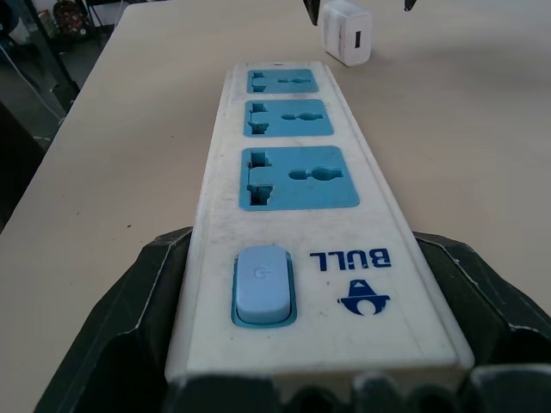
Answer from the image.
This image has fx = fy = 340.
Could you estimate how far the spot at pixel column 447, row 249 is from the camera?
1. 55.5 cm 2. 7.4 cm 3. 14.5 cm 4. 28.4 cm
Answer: 2.
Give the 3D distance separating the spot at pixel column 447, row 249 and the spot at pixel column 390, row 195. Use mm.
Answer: 22 mm
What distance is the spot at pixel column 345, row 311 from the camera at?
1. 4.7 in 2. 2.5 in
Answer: 2.
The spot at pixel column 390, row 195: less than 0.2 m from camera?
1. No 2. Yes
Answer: 2.
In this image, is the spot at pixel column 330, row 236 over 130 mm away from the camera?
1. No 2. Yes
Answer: 1.
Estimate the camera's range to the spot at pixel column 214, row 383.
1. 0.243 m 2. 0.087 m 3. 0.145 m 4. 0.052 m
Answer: 4.
